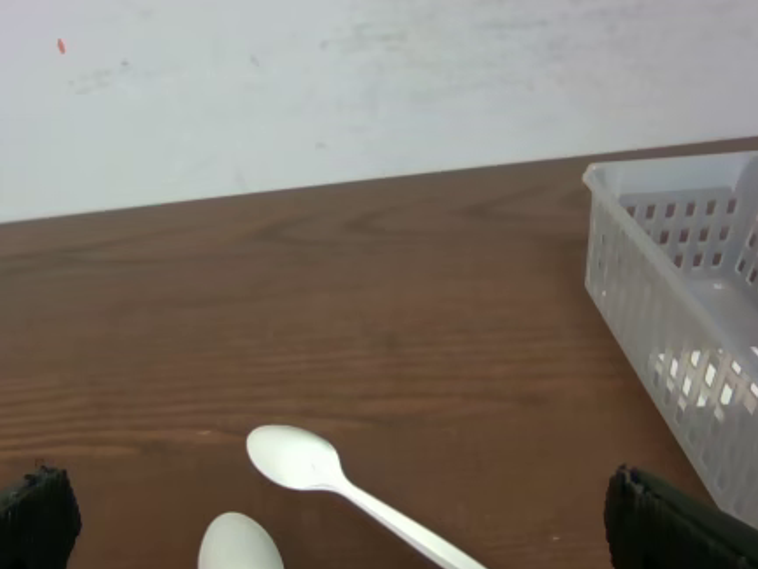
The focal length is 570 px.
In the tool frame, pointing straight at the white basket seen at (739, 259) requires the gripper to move down.
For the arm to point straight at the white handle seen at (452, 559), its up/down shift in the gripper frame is 14.3 cm down.
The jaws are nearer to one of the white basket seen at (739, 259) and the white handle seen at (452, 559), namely the white handle.
